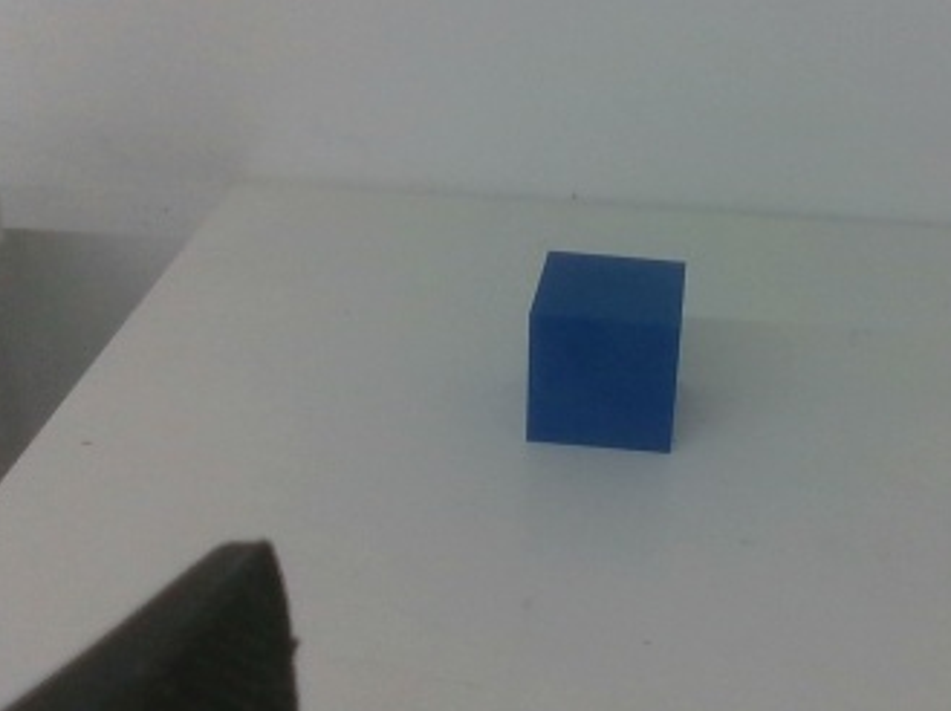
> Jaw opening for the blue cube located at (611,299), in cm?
Around 5 cm.
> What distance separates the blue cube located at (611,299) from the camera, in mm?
Around 447 mm.
